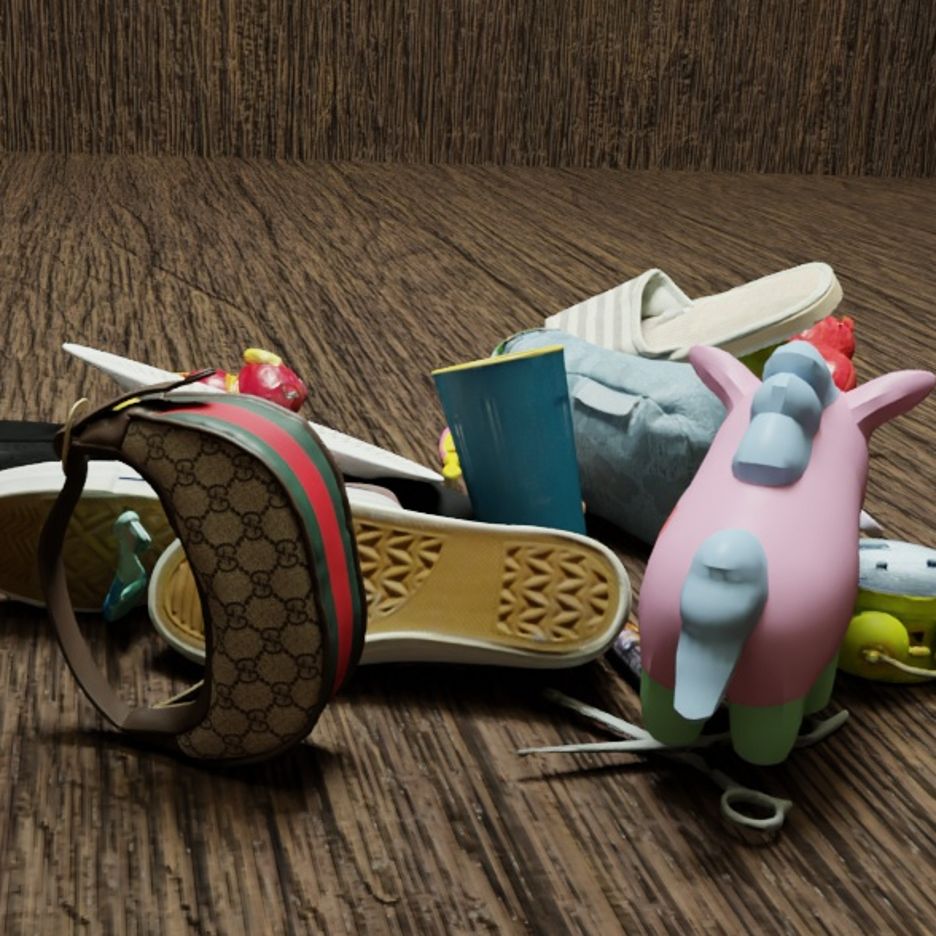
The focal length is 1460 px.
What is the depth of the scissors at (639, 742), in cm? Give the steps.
Opposite edges: (544, 698), (850, 719)
Actual size across the view ≈ 13.8 cm
Size in the image = √((850 - 544)² + (719 - 698)²) = 307 px
Distance from the camera = focal length · actual size / size in the image = 1460 · 13.8 / 307 = 65.6 cm
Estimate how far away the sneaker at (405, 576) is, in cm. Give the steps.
Opposite edges: (150, 579), (632, 591)
Actual size across the view ≈ 24.0 cm
Size in the image = √((632 - 150)² + (591 - 579)²) = 482 px
Distance from the camera = focal length · actual size / size in the image = 1460 · 24.0 / 482 = 72.7 cm
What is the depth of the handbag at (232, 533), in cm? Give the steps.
Opposite edges: (202, 372), (202, 759)
Actual size across the view ≈ 16.4 cm
Size in the image = 759 - 372 = 387 px
Distance from the camera = focal length · actual size / size in the image = 1460 · 16.4 / 387 = 61.9 cm
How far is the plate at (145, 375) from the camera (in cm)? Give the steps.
Opposite edges: (68, 344), (427, 482)
Actual size across the view ≈ 23.7 cm
Size in the image = √((427 - 68)² + (482 - 344)²) = 385 px
Distance from the camera = focal length · actual size / size in the image = 1460 · 23.7 / 385 = 89.9 cm
